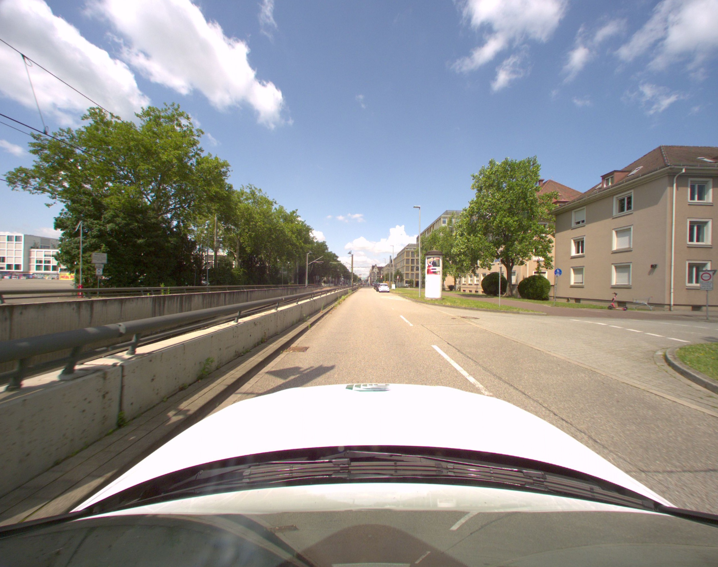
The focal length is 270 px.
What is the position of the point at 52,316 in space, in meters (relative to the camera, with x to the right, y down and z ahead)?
(-10.16, 1.12, 8.76)

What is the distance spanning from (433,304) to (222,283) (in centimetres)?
3238

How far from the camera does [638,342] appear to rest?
795 centimetres

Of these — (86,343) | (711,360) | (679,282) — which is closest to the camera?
(86,343)

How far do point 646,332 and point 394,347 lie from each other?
10250 millimetres

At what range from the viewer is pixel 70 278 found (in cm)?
1951

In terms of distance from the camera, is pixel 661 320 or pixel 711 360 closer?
pixel 711 360

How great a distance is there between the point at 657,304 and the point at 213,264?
154ft

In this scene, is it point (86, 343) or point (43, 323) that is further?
point (43, 323)

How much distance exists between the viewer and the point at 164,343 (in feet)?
11.9

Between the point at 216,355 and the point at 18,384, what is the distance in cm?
246

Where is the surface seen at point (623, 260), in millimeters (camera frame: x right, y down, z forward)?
(21755, -1743, 22533)

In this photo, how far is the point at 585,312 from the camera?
17855 mm

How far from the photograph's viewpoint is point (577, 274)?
27.7 meters

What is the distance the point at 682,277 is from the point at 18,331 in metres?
35.0

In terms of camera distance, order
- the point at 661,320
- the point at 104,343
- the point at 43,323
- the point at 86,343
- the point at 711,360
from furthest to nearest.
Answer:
the point at 661,320, the point at 43,323, the point at 711,360, the point at 104,343, the point at 86,343

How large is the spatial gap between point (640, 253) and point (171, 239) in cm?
4135

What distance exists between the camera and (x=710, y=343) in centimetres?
749

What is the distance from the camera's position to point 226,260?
131 ft

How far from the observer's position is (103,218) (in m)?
21.3

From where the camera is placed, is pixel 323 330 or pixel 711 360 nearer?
pixel 711 360

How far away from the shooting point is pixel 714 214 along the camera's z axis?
1929 centimetres

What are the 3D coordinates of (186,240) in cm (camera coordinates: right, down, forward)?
(-2070, -482, 3135)
